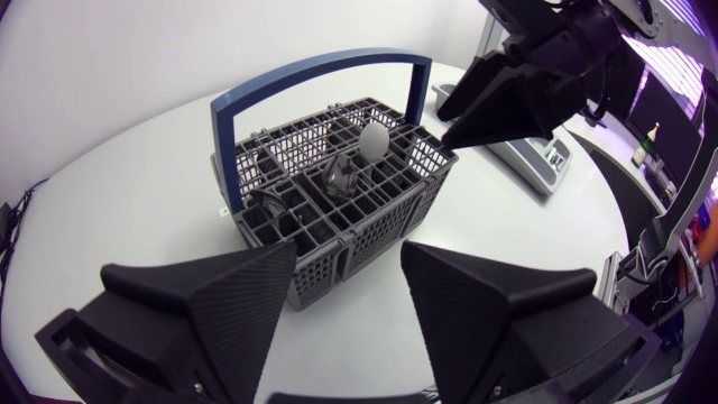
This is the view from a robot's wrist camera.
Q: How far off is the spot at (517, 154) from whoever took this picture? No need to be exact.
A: It's about 41 cm away.
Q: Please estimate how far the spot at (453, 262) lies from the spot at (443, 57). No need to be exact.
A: My estimate is 122 cm.
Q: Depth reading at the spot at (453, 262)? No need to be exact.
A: Close to 7 cm.
